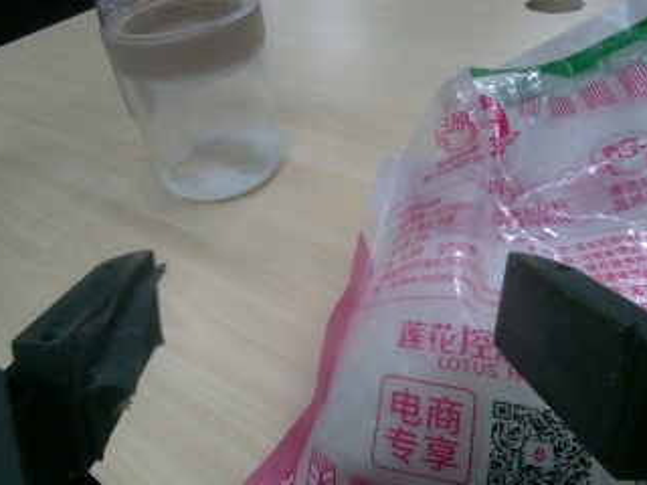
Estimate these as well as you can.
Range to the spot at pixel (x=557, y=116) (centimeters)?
18.4 cm
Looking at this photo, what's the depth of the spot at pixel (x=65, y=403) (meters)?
0.059 m
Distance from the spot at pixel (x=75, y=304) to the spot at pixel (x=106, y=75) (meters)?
0.413 m
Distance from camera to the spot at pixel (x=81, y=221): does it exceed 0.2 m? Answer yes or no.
Yes
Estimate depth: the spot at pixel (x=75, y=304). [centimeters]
6.7 cm
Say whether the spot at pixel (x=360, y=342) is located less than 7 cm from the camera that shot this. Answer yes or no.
No
